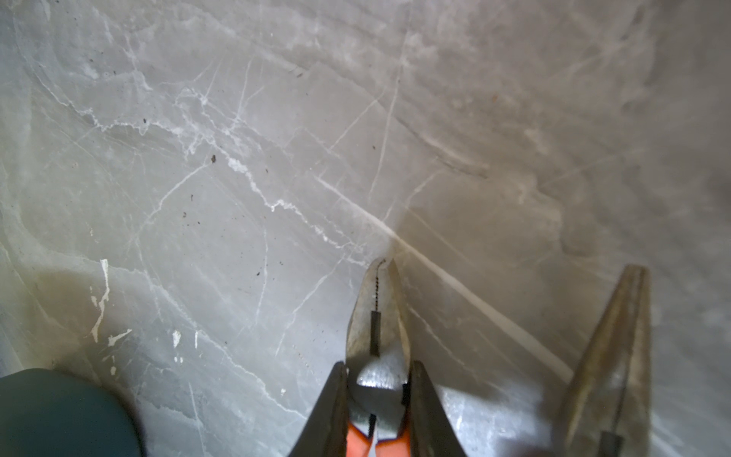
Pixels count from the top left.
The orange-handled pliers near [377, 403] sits 0.014 metres from the gripper's fingertips.
